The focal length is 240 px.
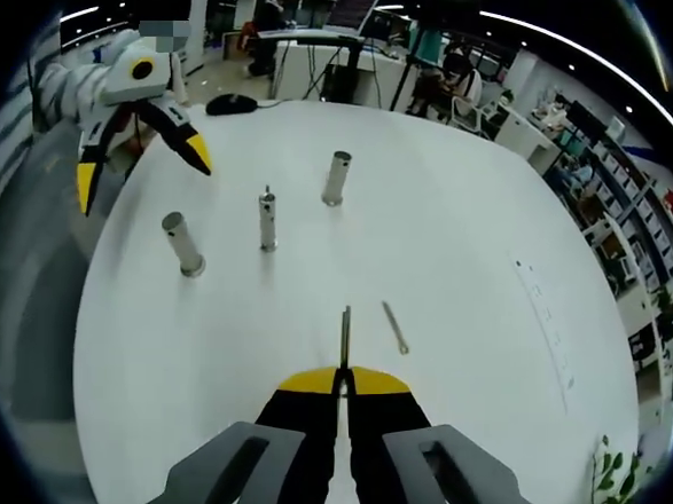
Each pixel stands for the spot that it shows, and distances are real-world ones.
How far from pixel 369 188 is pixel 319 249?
13.1 centimetres

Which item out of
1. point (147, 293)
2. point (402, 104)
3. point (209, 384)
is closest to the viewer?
point (209, 384)

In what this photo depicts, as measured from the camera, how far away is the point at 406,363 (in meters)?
0.19

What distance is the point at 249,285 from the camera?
20.8 cm

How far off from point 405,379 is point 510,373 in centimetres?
14.1

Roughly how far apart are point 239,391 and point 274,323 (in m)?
0.07

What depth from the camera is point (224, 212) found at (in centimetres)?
25.1

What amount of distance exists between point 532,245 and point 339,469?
0.47 metres

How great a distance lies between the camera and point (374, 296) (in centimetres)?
22.7

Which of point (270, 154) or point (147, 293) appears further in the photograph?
point (270, 154)

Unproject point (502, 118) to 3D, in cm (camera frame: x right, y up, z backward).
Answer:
(220.5, 181.9, -233.0)

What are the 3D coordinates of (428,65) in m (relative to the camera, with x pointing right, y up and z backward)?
(0.652, 1.353, -1.283)

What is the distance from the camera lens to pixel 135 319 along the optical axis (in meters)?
0.16

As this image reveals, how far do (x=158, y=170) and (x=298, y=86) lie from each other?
58.30 inches

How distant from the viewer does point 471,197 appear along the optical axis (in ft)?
1.25

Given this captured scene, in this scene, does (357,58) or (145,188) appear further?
(357,58)

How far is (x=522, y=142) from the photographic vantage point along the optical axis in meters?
2.21

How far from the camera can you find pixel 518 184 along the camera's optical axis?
0.51m

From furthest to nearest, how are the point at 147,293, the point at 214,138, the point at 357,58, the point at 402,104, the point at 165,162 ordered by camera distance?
1. the point at 402,104
2. the point at 357,58
3. the point at 214,138
4. the point at 165,162
5. the point at 147,293

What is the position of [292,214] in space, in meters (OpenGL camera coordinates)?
(-0.049, 0.042, -0.268)

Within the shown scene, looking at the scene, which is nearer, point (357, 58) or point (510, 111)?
point (357, 58)

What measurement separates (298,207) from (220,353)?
0.18 m

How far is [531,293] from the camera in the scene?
0.28 metres
